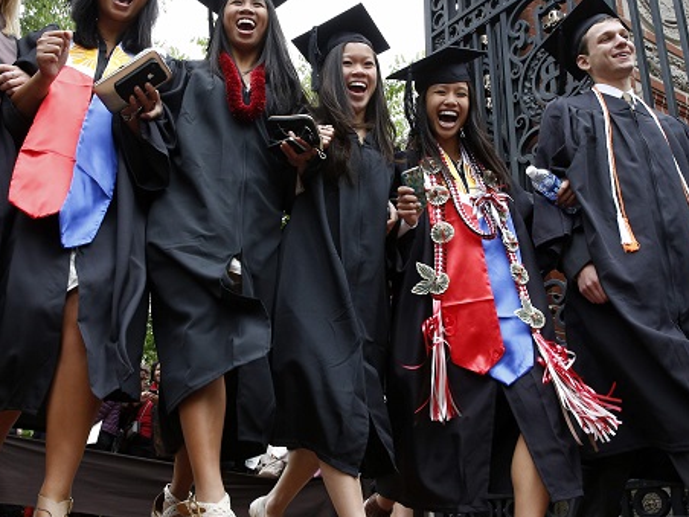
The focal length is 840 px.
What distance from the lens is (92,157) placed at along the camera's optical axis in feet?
10.5

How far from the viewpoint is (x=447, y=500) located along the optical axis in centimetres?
342

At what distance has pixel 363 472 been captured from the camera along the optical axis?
11.4 feet

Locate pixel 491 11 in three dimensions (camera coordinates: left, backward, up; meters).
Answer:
(-1.05, -5.99, 1.77)

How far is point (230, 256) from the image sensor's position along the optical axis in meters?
3.06

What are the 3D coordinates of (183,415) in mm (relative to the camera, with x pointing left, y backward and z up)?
(568, -2945, -554)

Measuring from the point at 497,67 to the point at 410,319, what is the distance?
274 cm

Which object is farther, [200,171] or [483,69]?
[483,69]

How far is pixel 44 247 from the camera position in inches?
119

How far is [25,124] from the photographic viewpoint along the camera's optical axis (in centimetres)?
328

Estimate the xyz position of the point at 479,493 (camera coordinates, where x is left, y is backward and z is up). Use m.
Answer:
(-0.55, -3.41, -0.95)

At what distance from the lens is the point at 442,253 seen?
3.78 meters

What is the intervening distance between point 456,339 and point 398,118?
19.7 metres

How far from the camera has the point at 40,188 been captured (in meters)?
2.99

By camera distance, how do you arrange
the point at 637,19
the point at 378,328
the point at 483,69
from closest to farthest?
the point at 378,328 < the point at 637,19 < the point at 483,69

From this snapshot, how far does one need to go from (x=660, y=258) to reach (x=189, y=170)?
2.01 metres

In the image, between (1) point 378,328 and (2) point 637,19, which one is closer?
(1) point 378,328

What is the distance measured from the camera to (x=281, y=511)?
3.95 m

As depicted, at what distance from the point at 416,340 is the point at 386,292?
25cm

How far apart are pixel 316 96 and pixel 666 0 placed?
659 centimetres

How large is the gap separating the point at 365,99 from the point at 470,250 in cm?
86

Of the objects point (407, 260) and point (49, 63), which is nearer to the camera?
point (49, 63)

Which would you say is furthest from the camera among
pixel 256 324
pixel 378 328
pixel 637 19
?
pixel 637 19
